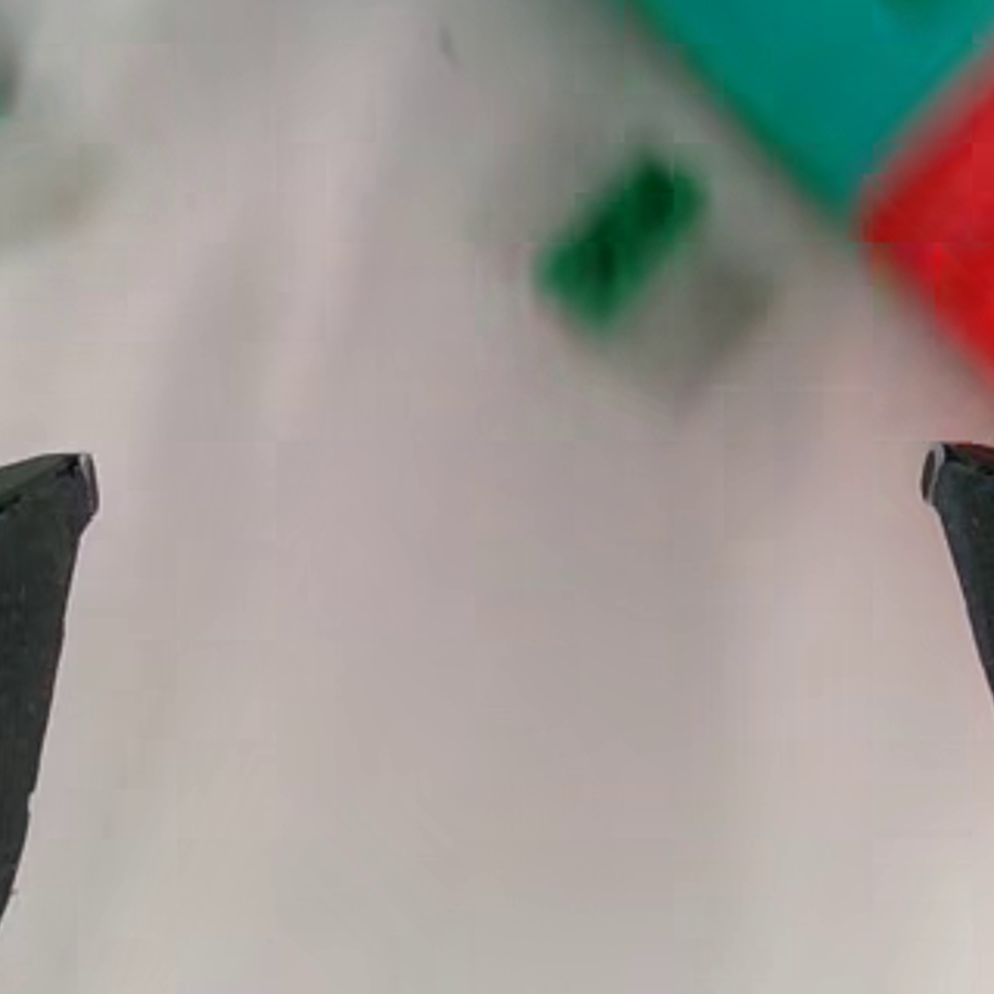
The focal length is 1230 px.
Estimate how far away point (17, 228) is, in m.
0.23
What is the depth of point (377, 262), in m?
0.23
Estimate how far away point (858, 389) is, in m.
0.21
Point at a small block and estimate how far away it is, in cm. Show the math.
Position in the image: (604, 265)
Endpoints: (565, 308), (682, 171)
Apparent size = sqrt((682 - 565)^2 + (308 - 171)^2) = 180 px
True size: about 3.2 cm
Depth = focal length * true size / apparent size = 1230 * 3.2 / 180 = 21.9 cm
